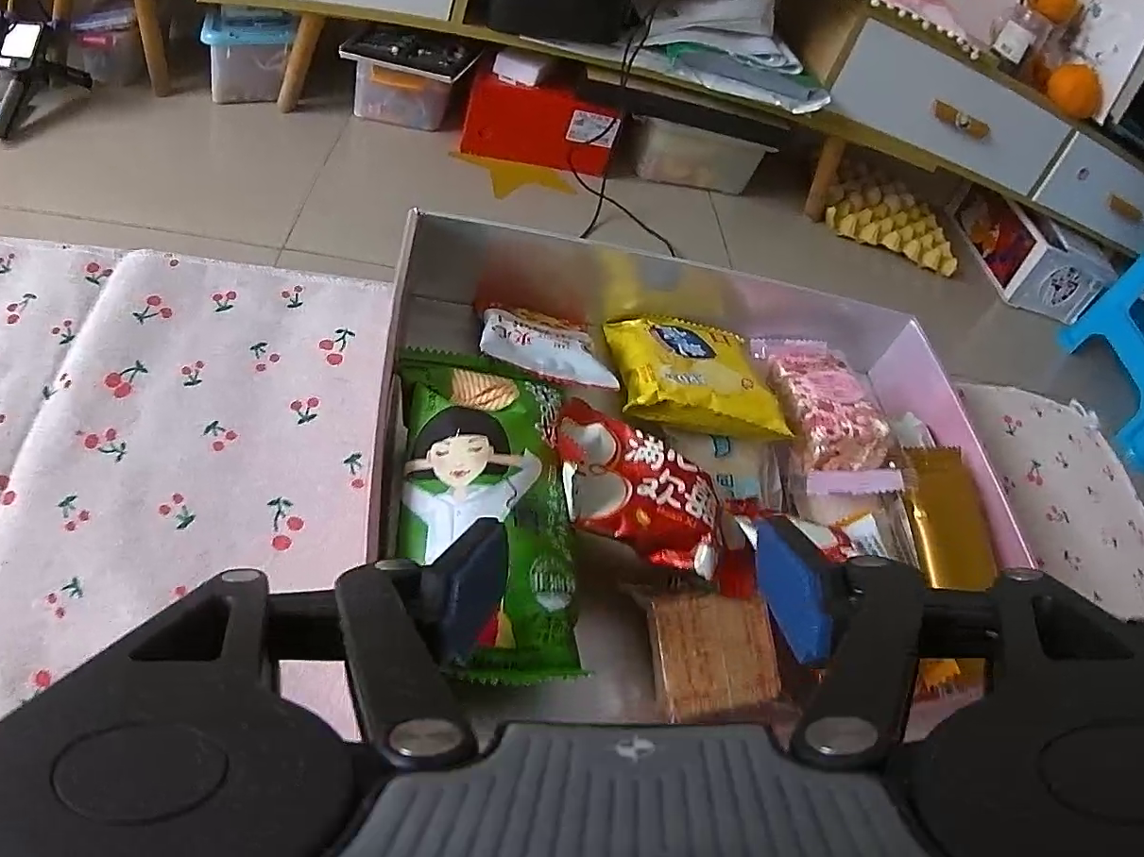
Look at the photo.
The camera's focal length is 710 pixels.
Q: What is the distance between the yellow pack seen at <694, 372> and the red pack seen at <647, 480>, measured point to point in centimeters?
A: Estimated: 6.4 centimetres.
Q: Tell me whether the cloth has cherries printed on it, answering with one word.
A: Yes
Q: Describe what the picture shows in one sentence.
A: A gripper with blue fingertips is held over an open box of colourful packaged snacks on a cherry-print cloth, with a low cabinet and storage boxes behind it.
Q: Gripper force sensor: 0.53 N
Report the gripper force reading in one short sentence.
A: The gripper force reading is 0.53 N.
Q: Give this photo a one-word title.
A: Snacks
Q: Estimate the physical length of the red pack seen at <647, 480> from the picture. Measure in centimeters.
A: Somewhere around 5.4 centimetres.
